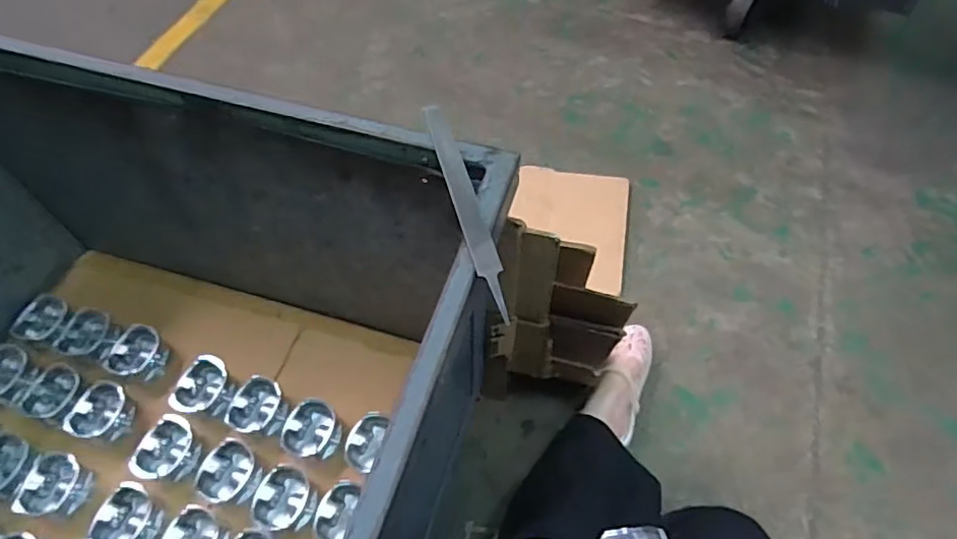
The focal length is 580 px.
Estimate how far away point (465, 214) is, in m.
0.487
